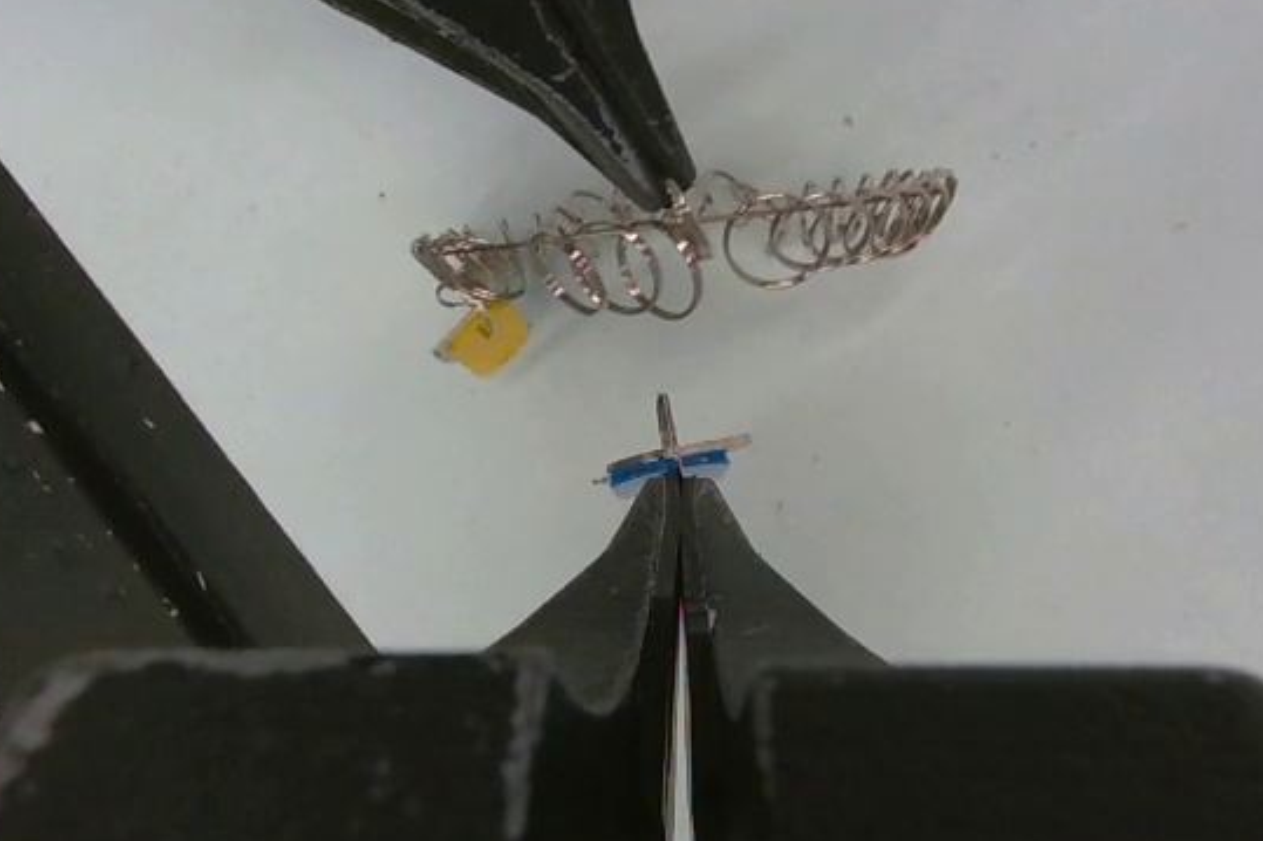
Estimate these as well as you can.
Is the yellow key's width under 4.3 cm? Yes
